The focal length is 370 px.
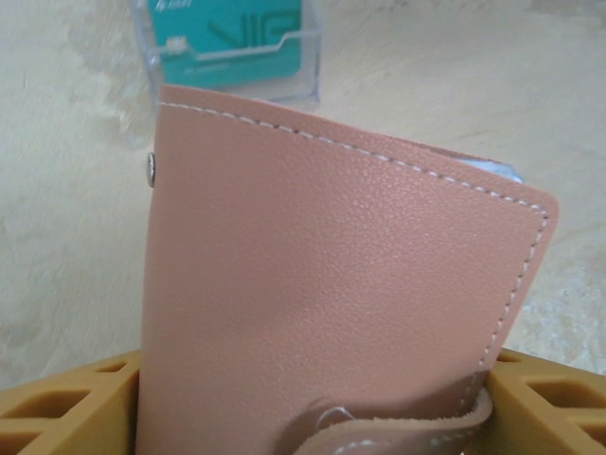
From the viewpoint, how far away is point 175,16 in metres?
0.20

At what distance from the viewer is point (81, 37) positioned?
0.812ft

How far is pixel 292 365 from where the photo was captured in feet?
0.20

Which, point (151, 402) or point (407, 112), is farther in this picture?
point (407, 112)

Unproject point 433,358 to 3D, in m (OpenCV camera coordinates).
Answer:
(0.023, 0.023, 0.063)

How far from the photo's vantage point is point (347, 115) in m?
0.25

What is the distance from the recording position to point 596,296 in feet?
0.74

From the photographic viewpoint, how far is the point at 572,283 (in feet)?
0.74

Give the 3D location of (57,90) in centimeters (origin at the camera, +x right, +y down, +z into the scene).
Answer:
(-15.1, -8.4, 22.8)

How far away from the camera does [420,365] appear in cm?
6.3

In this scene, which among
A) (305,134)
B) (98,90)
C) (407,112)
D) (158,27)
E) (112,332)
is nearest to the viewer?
(305,134)

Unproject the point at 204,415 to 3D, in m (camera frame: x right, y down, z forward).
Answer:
(-0.016, 0.033, 0.063)

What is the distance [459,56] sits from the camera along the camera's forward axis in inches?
11.71

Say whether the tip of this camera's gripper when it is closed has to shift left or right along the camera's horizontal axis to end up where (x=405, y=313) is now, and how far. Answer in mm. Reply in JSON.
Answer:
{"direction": "right", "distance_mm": 17}

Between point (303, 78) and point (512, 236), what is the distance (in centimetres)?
22.8

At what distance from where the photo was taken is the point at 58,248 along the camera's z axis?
0.19 metres

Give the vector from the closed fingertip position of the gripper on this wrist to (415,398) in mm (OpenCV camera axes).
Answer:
(19, -4, -30)

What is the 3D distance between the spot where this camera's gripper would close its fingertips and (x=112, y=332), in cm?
12.5

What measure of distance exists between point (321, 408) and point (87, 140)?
21.7 cm

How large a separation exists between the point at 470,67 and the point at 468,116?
5.2cm

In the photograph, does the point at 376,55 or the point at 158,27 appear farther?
the point at 376,55

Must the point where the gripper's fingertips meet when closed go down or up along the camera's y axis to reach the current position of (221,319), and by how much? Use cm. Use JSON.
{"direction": "up", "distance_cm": 1.9}

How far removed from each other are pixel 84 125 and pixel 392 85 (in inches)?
8.25

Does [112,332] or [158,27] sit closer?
[112,332]

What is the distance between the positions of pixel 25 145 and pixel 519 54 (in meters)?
0.37

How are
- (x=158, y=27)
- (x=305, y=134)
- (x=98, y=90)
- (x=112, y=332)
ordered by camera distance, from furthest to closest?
(x=98, y=90)
(x=158, y=27)
(x=112, y=332)
(x=305, y=134)

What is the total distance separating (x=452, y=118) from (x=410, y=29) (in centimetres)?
9.1
